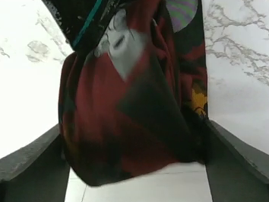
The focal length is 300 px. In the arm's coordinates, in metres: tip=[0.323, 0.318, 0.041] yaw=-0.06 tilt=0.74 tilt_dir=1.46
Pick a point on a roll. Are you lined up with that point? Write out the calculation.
Roll: pixel (122, 125)
Spot straight below the gripper: (138, 129)
Error right in the image: about -0.008 m
Error up in the image: about 0.009 m
Image right, in the arm's axes = (cos(yaw), sin(yaw)) = (cos(-0.06), sin(-0.06)) = (0.998, -0.060)
Image up, in the arm's axes = (-sin(yaw), cos(yaw)) = (0.060, 0.998)
Move = error right * image right + error up * image up = -0.008 * (0.998, -0.060) + 0.009 * (0.060, 0.998) = (-0.007, 0.009) m
Goal = tip + move = (0.323, 0.318) + (-0.007, 0.009) = (0.316, 0.327) m
Distance to move = sqrt((-0.007)^2 + 0.009^2) = 0.011 m
Lined up (within 0.02 m)? 0.011 < 0.02, so yes
